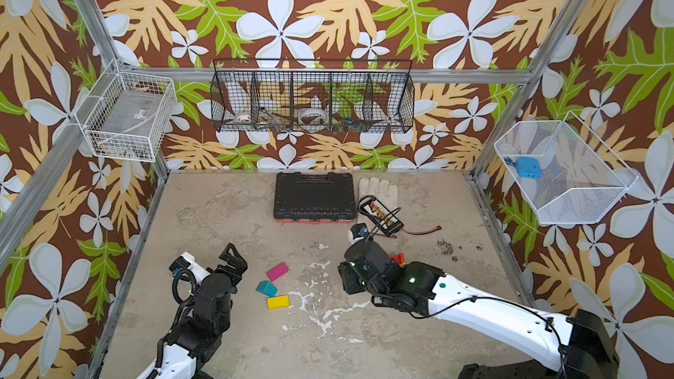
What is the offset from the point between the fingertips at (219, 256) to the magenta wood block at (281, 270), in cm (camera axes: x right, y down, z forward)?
14.6, 6.4, 14.3
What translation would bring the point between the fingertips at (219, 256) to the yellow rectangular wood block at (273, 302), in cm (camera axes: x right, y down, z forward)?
12.7, 14.2, 8.1
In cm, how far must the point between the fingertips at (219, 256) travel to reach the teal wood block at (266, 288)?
17.3
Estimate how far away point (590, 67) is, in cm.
77.1
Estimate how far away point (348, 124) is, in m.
0.971
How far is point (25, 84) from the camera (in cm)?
63.8
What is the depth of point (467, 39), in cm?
88.7
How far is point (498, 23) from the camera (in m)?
0.851
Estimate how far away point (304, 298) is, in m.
0.921
